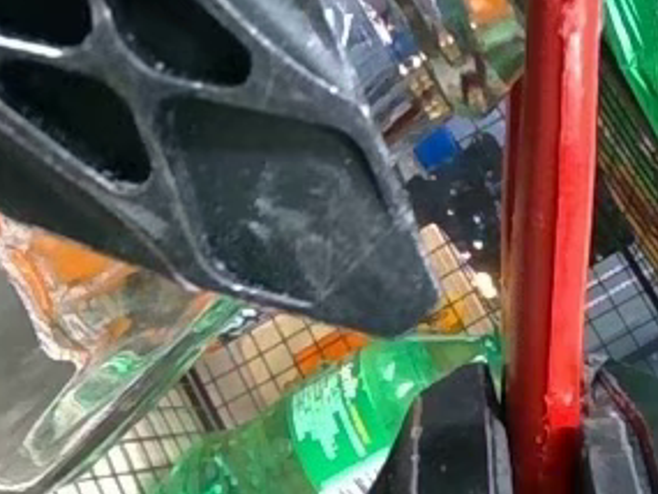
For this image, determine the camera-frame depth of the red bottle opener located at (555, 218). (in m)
0.076 m
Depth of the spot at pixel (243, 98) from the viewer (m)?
0.065 m
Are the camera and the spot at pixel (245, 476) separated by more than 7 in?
yes
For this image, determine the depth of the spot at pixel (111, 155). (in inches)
2.7 in
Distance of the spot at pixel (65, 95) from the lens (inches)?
2.6 in
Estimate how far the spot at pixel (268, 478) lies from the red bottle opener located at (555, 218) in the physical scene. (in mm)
243 mm
